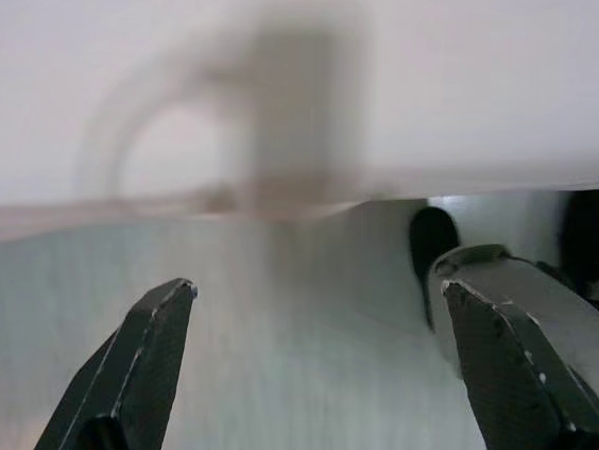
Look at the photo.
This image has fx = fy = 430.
Input: At what distance from the camera does point column 478, row 353 appear? [m]
Output: 0.097 m
Input: closer to camera: point column 409, row 238 or point column 516, row 364?
Output: Point column 516, row 364
Input: For this image, determine the depth of point column 533, row 433. [m]
Output: 0.073 m
Input: How far does the camera sit from point column 232, row 311? [m]
Output: 0.683 m
Input: What's the depth of point column 4, row 299 in this frame? [m]
Output: 0.815 m
Input: distance from camera to point column 452, row 218? [m]
Output: 0.592 m
